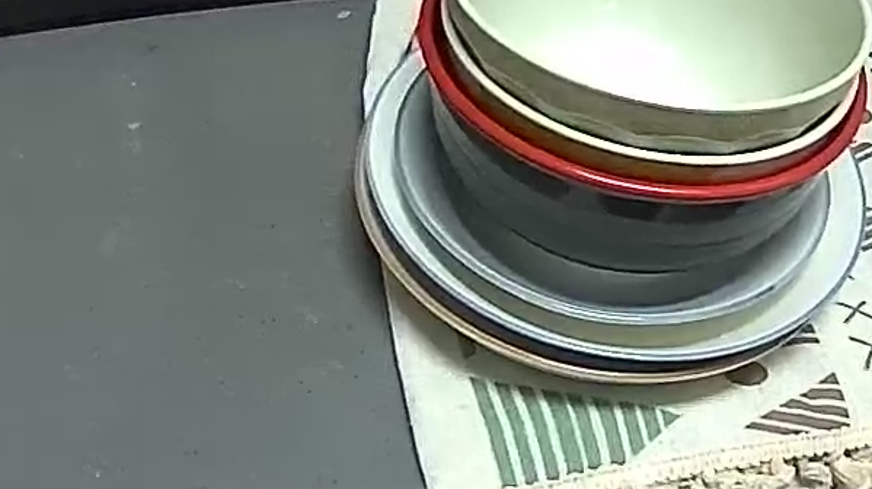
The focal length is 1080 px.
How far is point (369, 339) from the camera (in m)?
0.413
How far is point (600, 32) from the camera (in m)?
0.433
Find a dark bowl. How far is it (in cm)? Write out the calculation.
Position in the image: (569, 220)
Edge pixels: (447, 167), (766, 238)
Size in the image = sqrt((766 - 447)^2 + (238 - 167)^2) = 327 px
Physical size ≈ 11.5 cm
Distance = focal length * physical size / size in the image = 1080 * 11.5 / 327 = 38.0 cm
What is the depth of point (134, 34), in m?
0.516
